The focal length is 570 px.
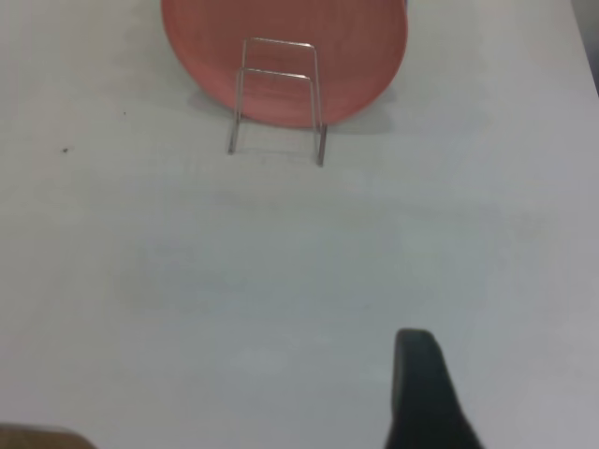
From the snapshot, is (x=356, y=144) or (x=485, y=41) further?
(x=485, y=41)

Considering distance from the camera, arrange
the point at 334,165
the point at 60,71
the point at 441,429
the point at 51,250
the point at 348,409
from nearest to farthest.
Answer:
the point at 441,429 → the point at 348,409 → the point at 51,250 → the point at 334,165 → the point at 60,71

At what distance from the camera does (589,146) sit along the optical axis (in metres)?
0.560

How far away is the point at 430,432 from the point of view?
0.281 feet

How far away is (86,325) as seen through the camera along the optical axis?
45.3 cm

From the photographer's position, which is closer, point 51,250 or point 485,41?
point 51,250

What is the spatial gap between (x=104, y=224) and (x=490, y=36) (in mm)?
459

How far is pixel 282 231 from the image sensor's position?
0.501 meters

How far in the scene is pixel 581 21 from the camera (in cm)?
70.6

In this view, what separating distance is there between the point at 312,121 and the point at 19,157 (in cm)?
27.7

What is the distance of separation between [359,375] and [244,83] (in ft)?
0.945

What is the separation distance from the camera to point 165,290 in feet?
1.542

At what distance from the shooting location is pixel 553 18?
0.656 meters

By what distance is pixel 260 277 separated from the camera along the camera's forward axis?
1.568ft

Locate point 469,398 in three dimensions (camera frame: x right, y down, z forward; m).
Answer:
(0.131, 0.127, 0.430)

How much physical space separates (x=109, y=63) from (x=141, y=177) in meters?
0.156

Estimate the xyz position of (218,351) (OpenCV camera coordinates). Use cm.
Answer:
(-5.9, 9.5, 44.4)

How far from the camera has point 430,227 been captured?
0.507 meters

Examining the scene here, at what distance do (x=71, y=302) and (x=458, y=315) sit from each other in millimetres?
313

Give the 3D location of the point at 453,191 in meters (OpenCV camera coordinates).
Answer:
(0.147, -0.035, 0.529)

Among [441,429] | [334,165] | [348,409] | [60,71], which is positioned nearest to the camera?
[441,429]

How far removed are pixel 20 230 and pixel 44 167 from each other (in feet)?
0.223

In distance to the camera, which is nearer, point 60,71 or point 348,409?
point 348,409
